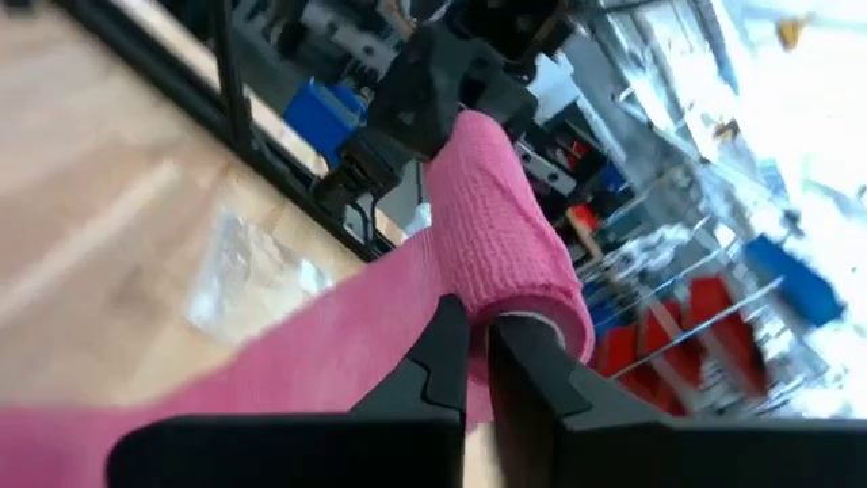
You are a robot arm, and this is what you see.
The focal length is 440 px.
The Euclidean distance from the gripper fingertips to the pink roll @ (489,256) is 2 cm.
